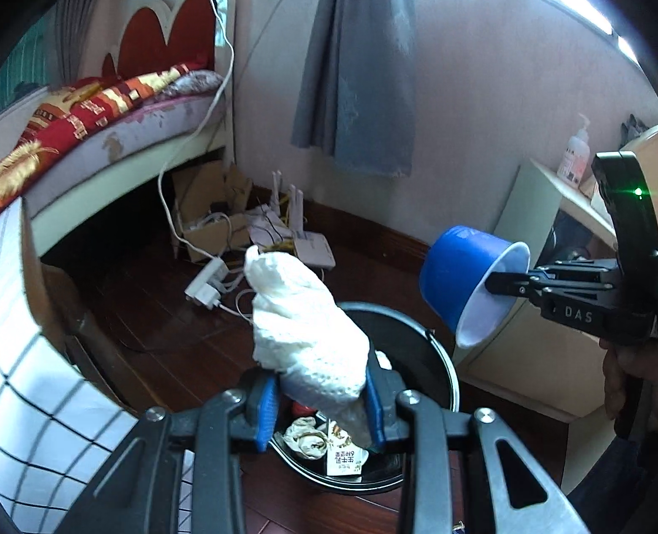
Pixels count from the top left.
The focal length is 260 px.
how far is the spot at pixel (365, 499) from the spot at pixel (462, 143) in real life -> The estimated distance from the spot at pixel (365, 499) to the spot at pixel (462, 143) is 82.7 cm.
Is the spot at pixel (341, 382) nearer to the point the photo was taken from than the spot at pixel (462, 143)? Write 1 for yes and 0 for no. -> 1
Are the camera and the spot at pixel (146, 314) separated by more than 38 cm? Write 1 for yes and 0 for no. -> 1
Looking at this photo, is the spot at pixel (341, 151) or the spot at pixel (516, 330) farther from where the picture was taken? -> Between the spot at pixel (341, 151) and the spot at pixel (516, 330), the greater distance from the camera belongs to the spot at pixel (341, 151).
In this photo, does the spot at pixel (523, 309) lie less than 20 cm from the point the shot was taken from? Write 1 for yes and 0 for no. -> 0
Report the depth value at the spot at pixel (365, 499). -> In this image, the depth of the spot at pixel (365, 499) is roughly 32.3 cm.
